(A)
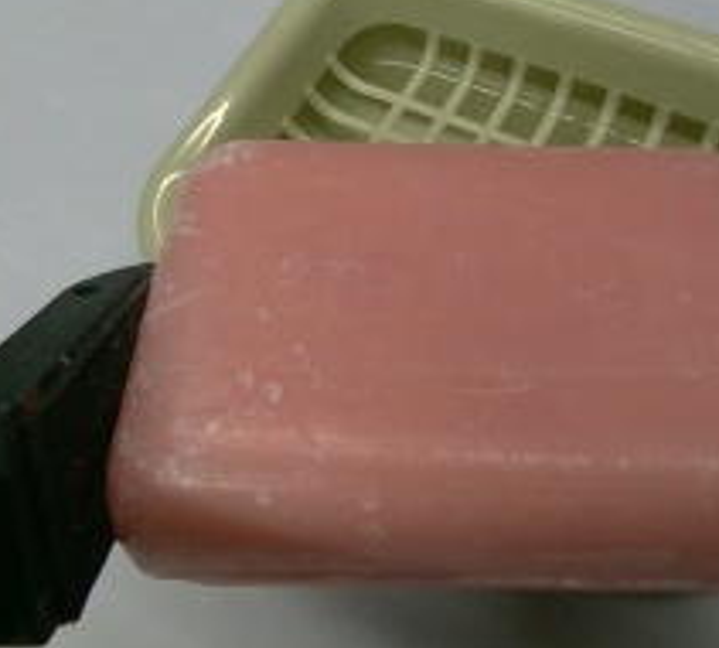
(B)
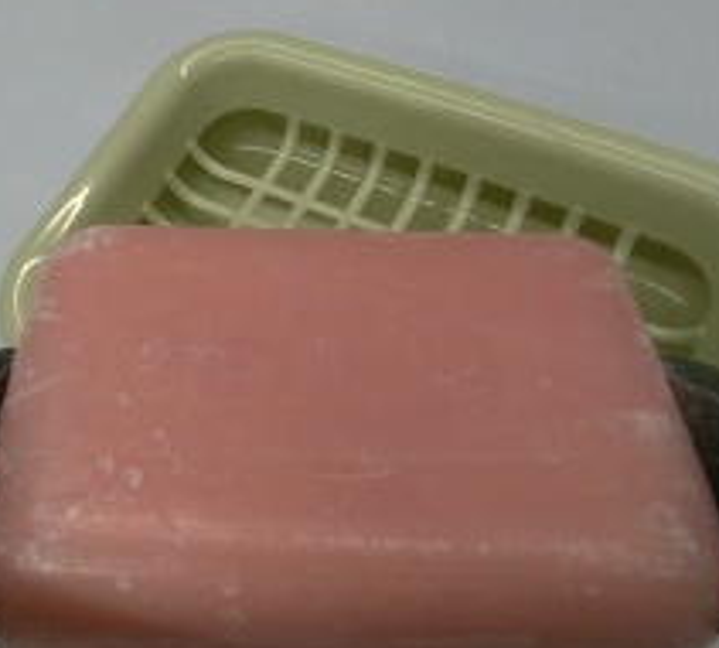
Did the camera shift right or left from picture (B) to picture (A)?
Left
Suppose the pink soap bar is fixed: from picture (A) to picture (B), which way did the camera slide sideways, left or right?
Right
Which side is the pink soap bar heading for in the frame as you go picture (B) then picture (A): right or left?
Right
